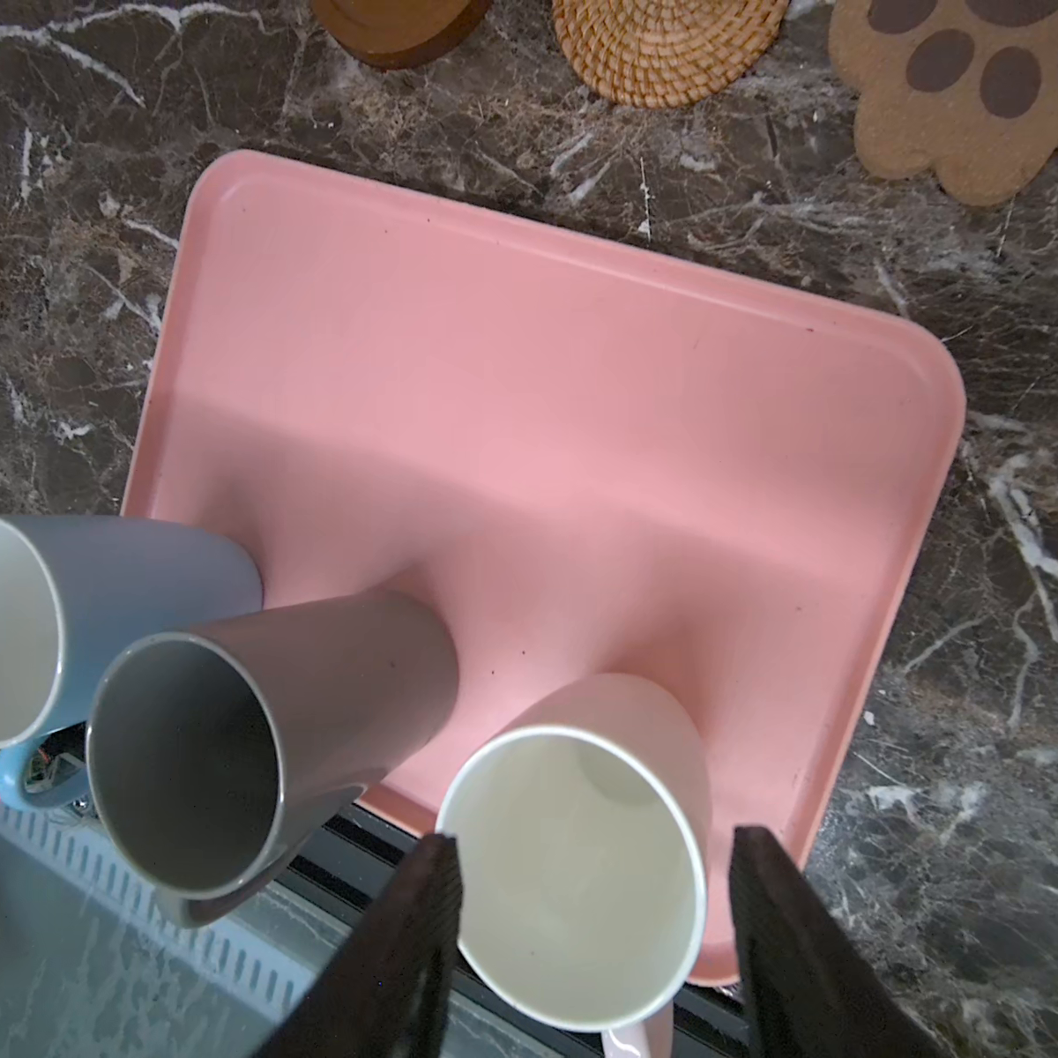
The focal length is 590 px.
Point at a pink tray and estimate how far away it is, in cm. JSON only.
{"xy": [629, 450], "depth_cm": 26.4}
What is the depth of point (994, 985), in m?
0.235
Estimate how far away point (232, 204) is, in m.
0.313
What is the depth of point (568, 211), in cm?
27.2
